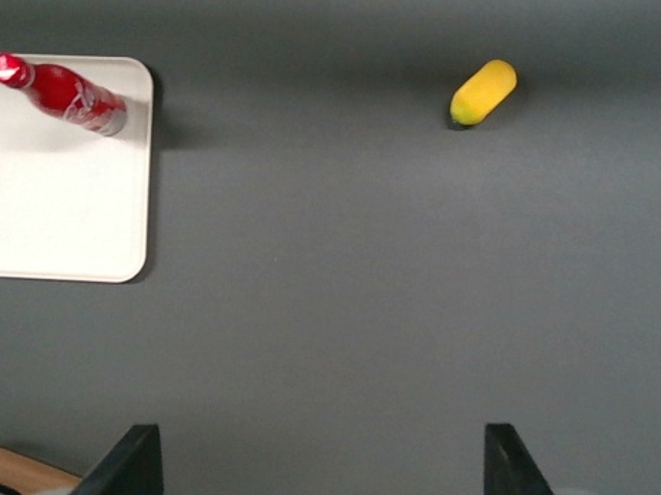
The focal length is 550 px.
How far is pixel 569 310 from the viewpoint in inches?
25.05

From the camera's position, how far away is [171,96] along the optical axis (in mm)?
660

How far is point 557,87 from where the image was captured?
2.075 feet

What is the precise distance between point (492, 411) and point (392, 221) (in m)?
0.256

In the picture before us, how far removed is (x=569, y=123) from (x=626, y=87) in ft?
0.260

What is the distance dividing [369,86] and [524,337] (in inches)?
13.78

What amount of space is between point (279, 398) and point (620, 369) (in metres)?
0.406

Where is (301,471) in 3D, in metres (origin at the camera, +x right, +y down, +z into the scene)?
(-0.035, 0.269, 0.659)

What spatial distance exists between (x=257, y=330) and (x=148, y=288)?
140 millimetres

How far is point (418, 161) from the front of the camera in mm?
644

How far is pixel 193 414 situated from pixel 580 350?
468mm

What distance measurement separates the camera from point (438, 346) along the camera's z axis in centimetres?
64.6

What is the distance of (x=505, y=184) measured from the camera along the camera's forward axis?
638 millimetres

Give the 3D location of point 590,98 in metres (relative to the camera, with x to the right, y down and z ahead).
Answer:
(0.306, -0.175, 0.630)

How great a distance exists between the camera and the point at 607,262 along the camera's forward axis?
0.633 metres

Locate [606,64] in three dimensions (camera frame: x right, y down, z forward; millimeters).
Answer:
(324, -216, 629)

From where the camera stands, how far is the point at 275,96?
25.68 inches

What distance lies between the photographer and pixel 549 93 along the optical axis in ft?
2.077
